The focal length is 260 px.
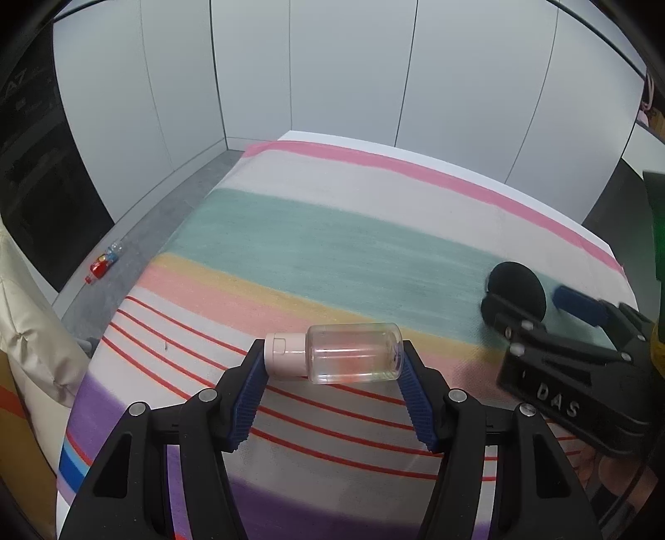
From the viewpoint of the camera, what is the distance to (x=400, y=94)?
0.713m

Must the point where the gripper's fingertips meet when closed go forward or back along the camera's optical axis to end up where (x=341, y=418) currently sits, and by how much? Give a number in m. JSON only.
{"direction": "back", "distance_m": 0.020}

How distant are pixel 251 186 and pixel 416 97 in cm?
83.3

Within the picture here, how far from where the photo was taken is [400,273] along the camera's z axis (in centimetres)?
16.2

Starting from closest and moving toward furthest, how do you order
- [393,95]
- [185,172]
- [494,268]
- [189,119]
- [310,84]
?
[494,268] < [393,95] < [310,84] < [189,119] < [185,172]

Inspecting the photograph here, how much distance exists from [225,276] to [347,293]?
0.079m

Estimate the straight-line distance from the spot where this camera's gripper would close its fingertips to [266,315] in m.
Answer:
0.041

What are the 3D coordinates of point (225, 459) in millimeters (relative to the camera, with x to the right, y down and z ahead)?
(-51, 86, 93)

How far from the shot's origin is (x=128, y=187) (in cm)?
74.6

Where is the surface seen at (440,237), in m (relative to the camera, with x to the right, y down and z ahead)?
(0.086, -0.033, 0.185)

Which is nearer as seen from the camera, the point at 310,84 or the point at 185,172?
the point at 310,84

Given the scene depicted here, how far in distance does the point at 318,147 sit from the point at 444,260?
0.192 m

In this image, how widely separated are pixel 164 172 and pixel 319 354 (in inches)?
47.39

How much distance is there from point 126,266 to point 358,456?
1.004m

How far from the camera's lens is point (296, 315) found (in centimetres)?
14.2

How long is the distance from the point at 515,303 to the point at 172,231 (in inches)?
40.20

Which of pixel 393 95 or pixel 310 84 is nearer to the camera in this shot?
pixel 393 95

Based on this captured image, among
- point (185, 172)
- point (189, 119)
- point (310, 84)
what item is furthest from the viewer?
point (185, 172)

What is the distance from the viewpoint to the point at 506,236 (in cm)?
19.3

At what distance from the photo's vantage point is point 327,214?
0.634 ft

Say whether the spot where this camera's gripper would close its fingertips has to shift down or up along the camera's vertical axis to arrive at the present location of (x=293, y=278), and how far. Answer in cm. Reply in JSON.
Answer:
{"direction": "up", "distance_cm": 3.6}

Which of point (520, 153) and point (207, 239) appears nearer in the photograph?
point (207, 239)

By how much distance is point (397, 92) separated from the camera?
2.331ft

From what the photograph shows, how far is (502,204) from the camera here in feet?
0.740

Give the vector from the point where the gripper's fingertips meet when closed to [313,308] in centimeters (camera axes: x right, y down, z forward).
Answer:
(-1.0, -1.9, 1.4)

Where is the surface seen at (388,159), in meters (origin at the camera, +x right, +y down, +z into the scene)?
(0.064, -0.134, 0.254)

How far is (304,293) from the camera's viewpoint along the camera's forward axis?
0.494 ft
